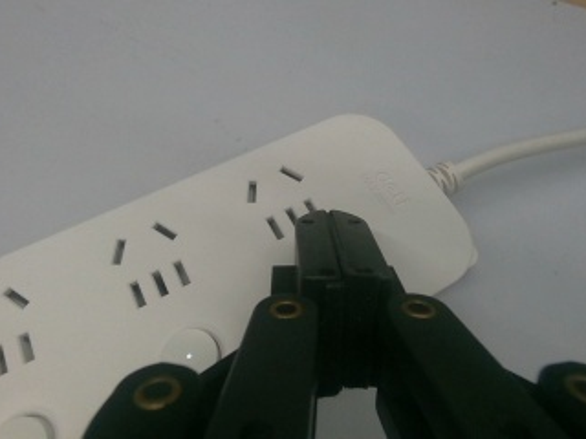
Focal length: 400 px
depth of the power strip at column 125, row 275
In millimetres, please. 113 mm
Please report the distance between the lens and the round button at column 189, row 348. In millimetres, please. 104 mm
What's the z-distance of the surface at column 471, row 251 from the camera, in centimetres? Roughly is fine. 12 cm
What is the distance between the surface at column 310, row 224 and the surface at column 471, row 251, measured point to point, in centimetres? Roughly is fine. 5 cm
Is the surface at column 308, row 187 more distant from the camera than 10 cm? yes
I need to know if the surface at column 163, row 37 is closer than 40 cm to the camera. yes
